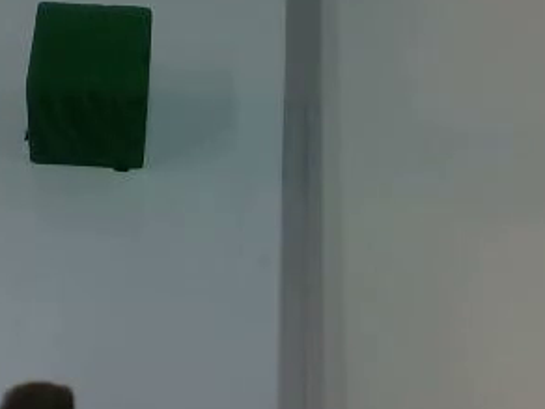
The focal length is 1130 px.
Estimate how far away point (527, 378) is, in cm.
42.2
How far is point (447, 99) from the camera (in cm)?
51.6
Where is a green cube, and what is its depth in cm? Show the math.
Location: (88, 86)
Edge pixels: (84, 165), (92, 5)
Span in pixels = sqrt((92 - 84)^2 + (165 - 5)^2) = 160 px
Real span: about 6.7 cm
Depth = focal length * real span / span in pixels = 1130 * 6.7 / 160 = 47.3 cm
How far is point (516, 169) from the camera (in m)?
0.489
